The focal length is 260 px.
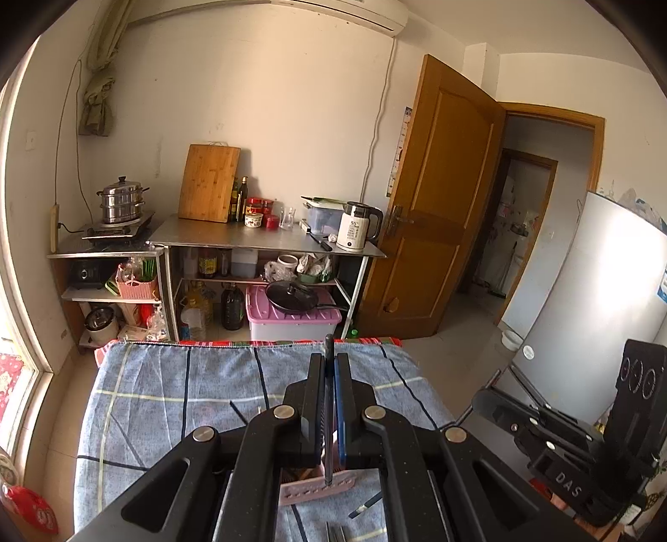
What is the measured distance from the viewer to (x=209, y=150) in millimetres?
1248

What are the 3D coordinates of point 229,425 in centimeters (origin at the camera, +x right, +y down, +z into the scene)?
(-18.7, 27.2, 37.7)

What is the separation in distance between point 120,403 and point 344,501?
451mm

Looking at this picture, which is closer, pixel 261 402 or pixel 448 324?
pixel 261 402

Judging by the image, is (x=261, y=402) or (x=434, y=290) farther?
(x=434, y=290)

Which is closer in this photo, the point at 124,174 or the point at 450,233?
the point at 124,174

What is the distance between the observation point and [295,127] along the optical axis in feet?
4.535

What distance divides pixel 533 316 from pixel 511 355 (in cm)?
50.0

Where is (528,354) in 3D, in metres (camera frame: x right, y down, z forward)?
(0.787, 0.314, 0.789)

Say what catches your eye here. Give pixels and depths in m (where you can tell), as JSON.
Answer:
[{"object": "dark stick", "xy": [365, 505]}, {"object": "table", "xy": [173, 403], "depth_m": 0.381}, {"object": "pink holder", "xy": [317, 490], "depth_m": 0.284}, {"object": "thin dark chopstick", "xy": [329, 416]}]

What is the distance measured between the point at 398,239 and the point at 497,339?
177.4cm

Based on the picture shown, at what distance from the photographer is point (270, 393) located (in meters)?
0.474

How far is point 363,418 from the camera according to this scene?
0.075 meters

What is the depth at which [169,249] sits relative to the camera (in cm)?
102.8

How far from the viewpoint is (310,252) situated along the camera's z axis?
1.243m

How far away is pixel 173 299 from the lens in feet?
3.779

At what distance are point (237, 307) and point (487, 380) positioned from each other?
76.82 inches

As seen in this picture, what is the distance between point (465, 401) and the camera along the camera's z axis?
1.443m
